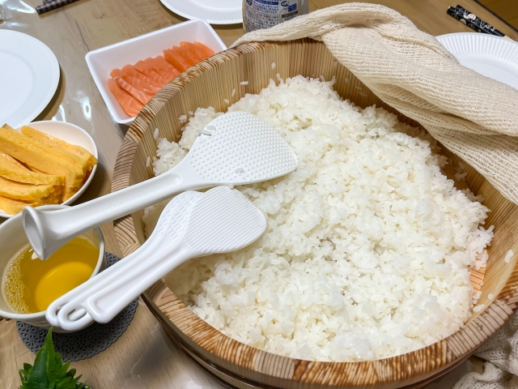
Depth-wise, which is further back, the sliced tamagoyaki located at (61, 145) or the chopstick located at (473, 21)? the chopstick
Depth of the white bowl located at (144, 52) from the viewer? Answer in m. 0.620 m
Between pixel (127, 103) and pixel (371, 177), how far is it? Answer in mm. 279 mm
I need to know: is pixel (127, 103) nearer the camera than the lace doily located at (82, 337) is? nope
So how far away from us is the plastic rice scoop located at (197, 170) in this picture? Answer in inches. 16.0 in
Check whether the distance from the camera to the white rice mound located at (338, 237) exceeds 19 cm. yep
